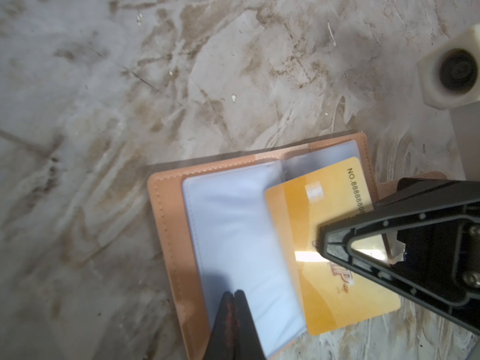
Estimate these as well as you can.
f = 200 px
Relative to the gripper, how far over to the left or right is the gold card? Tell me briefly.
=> Close to 6.2 cm to the right.
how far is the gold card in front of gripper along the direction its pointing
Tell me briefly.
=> 1.3 cm more.
